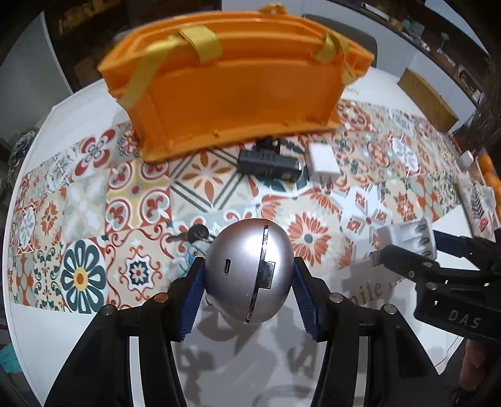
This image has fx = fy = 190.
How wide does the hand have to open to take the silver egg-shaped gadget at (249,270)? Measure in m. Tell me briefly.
The silver egg-shaped gadget at (249,270) has a width of 0.049 meters.
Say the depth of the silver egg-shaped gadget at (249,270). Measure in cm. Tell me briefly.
Along the camera's viewing axis, the silver egg-shaped gadget at (249,270) is 9.5 centimeters out.
